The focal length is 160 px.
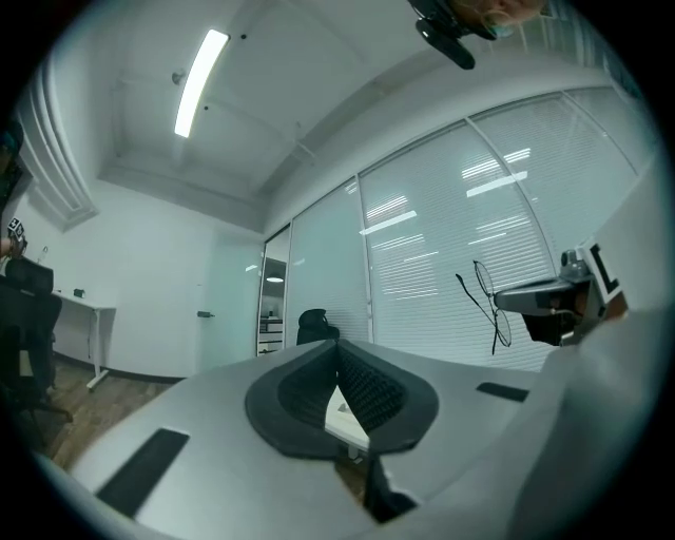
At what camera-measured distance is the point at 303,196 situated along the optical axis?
2.129 metres

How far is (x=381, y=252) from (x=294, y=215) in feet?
4.924

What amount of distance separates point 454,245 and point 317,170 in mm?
2007

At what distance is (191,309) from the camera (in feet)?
5.608

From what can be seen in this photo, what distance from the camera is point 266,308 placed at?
279.6 cm

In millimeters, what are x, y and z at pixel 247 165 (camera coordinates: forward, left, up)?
(2377, 1635, 1864)

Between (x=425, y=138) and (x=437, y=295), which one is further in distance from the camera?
(x=425, y=138)

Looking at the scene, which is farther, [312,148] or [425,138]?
[312,148]

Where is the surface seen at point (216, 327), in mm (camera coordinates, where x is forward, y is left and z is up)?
(1903, 1747, -879)

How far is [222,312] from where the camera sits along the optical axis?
2011 millimetres

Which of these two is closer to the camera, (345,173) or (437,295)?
(437,295)

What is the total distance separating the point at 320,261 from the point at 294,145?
1.843 metres

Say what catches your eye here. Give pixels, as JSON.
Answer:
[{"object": "glasses", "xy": [503, 327]}]

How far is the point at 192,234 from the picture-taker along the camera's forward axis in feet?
6.267

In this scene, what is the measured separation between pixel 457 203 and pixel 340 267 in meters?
0.996

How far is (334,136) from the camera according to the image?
2007 mm

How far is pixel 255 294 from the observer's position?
8.081 feet

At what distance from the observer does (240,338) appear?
211.6cm
